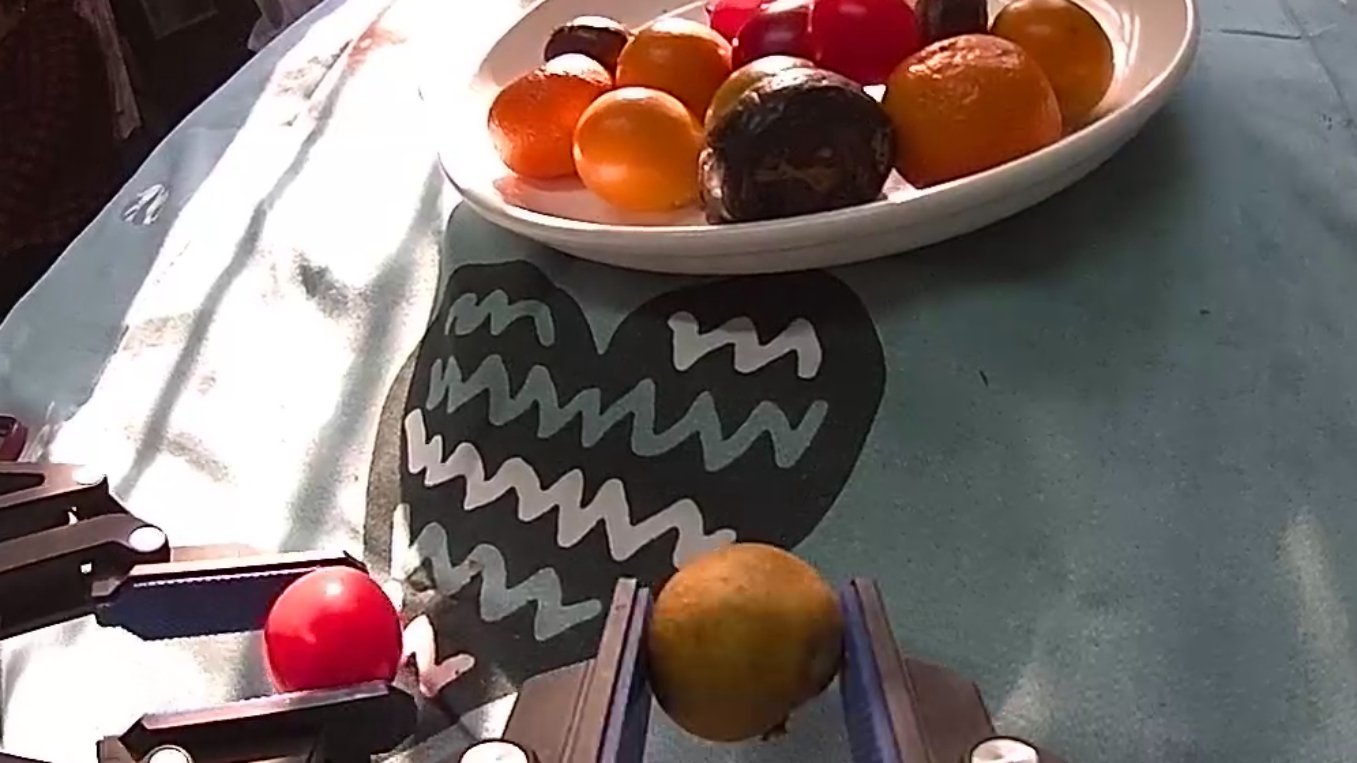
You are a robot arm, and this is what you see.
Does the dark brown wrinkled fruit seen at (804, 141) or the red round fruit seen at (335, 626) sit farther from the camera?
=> dark brown wrinkled fruit
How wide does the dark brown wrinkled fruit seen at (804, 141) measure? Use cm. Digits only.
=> 4.3
